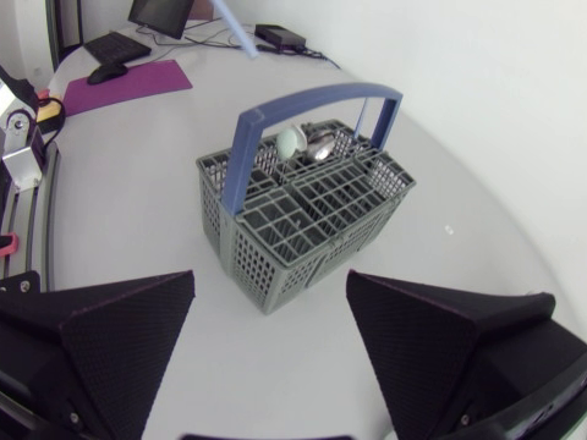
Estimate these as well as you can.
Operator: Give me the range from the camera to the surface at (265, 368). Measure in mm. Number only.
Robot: 262
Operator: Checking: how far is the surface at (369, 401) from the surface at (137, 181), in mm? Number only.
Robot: 439
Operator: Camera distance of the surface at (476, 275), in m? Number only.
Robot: 0.405
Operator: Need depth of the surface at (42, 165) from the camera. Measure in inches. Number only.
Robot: 11.6
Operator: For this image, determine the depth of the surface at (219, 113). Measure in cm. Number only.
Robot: 54.3
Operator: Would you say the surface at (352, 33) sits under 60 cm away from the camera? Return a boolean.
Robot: False
